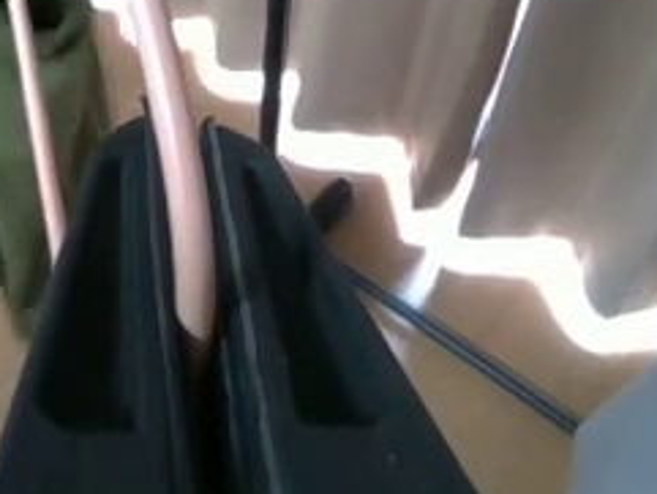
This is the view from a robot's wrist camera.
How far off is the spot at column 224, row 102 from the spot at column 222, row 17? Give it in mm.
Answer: 143 millimeters
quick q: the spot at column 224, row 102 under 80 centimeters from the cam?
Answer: Nope
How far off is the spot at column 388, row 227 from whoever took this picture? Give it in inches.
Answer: 49.2 inches
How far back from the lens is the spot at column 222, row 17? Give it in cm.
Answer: 126.7 centimeters
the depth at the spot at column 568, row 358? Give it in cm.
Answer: 117.9 centimeters
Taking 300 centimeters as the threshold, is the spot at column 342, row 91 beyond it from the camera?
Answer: Nope
